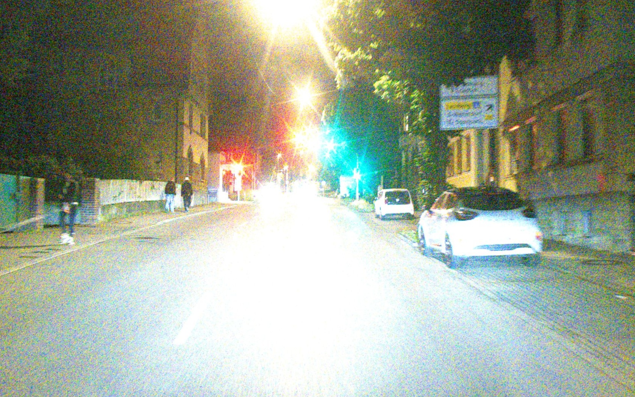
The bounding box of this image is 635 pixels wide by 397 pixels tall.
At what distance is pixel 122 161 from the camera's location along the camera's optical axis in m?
29.6

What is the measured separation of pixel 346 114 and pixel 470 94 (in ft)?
102

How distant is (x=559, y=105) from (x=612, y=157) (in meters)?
3.53

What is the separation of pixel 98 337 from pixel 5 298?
295cm

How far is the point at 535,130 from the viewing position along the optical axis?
67.0 ft

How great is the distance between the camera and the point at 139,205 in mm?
29808

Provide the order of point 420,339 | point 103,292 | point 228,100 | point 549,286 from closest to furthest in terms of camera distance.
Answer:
point 420,339
point 103,292
point 549,286
point 228,100

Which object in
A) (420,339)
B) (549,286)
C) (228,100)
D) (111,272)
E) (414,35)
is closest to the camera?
(420,339)

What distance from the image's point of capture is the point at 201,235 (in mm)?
20530

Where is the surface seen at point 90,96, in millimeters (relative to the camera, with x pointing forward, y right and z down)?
(40879, -14319, -6114)

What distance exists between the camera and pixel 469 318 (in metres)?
7.91

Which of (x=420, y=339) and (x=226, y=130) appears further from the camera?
(x=226, y=130)

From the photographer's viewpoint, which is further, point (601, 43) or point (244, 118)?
point (244, 118)

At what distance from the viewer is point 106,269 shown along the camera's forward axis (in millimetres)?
12028

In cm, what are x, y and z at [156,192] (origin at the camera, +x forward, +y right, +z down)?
(3343, -826, -27)

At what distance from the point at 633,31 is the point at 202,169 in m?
37.2

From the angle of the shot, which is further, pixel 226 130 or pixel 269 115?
pixel 269 115

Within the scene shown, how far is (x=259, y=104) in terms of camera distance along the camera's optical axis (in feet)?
227

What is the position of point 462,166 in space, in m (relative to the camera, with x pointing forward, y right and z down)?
(29.82, 6.58, -1.40)

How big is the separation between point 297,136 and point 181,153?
65.6ft

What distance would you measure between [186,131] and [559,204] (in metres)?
28.0

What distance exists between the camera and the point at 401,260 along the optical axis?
1442 cm

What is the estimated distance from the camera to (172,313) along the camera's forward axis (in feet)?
26.3
